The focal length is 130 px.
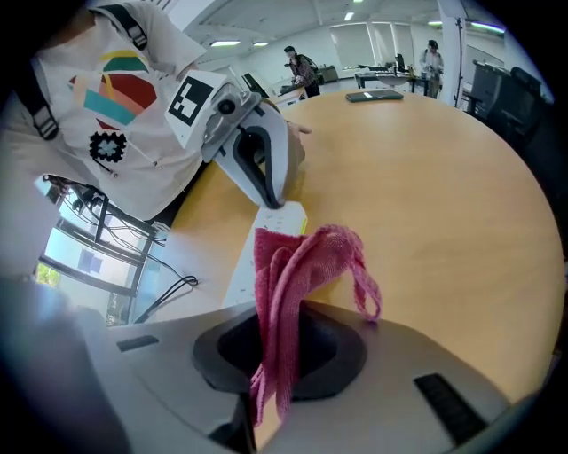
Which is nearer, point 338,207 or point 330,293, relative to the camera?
point 330,293

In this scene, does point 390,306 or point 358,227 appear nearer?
point 390,306

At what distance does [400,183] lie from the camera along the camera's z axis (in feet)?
0.428

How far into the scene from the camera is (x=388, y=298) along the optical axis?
9.5 centimetres

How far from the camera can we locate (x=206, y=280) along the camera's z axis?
190 millimetres

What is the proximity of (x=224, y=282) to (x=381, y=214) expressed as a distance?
214 mm

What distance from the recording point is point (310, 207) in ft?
0.546

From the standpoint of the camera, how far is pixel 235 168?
13.7cm

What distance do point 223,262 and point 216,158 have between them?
143 millimetres

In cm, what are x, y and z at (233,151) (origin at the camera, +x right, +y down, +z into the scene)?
(-5.3, -9.3, 13.3)

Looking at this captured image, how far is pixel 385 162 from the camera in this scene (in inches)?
5.96

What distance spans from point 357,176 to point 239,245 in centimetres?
19.2

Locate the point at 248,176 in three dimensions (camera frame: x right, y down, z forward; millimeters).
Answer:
(-34, -61, 133)

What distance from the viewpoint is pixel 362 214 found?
13.7 cm

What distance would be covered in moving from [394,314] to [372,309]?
0.021 m

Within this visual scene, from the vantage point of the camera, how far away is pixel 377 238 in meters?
0.119
